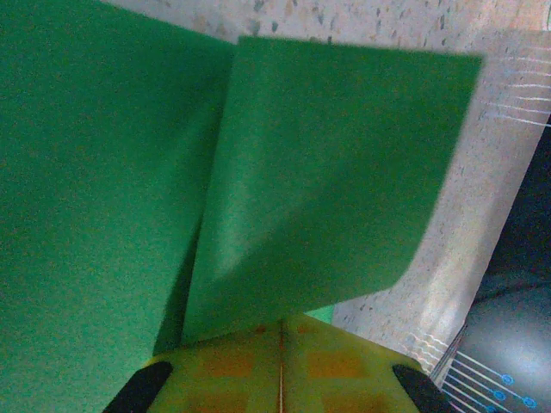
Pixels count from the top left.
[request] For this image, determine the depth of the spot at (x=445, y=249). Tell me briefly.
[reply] Its depth is about 9.6 inches.
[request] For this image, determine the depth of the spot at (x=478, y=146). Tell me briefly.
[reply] Its depth is about 8.2 inches.
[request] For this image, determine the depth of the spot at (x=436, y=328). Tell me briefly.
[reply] Its depth is about 13.7 inches.
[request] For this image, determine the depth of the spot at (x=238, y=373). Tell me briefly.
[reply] Its depth is about 2.4 inches.
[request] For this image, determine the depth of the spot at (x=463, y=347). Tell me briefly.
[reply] Its depth is about 24.4 inches.
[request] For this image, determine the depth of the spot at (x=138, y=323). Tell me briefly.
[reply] Its depth is about 2.4 inches.
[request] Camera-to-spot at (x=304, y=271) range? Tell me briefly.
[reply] Maybe 3.5 inches.
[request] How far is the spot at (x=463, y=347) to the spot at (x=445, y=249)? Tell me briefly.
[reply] It's about 19.6 inches.
